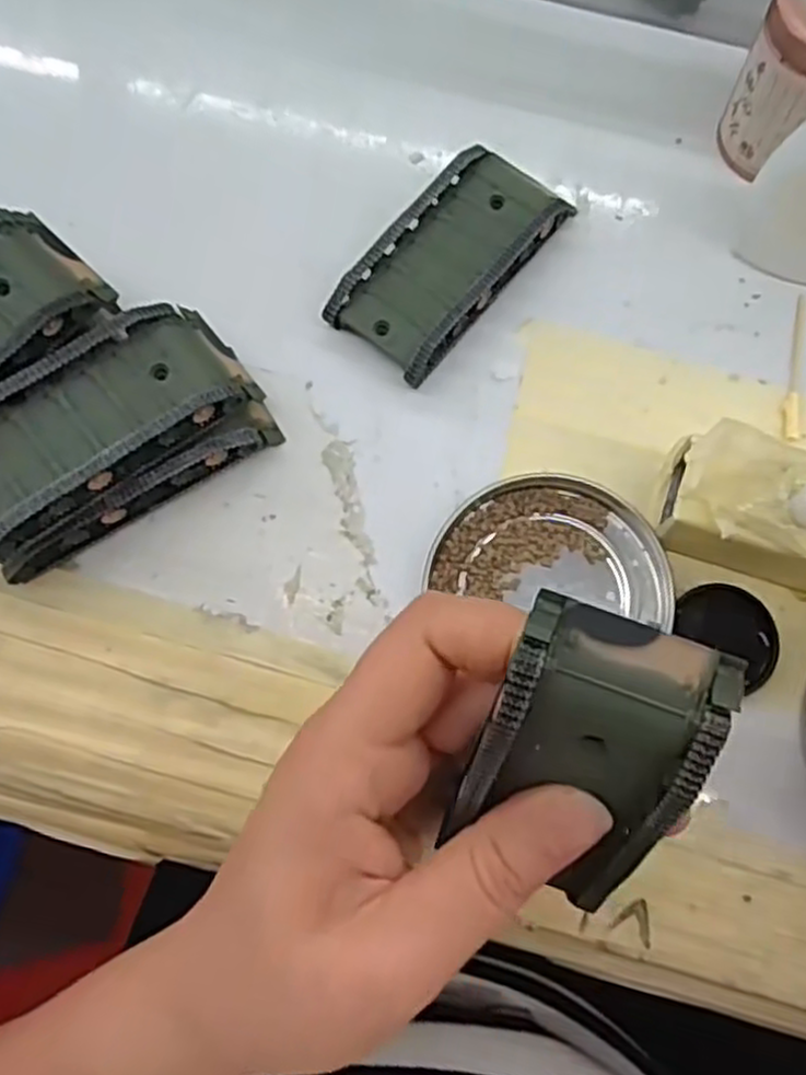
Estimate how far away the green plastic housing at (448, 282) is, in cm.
30.0
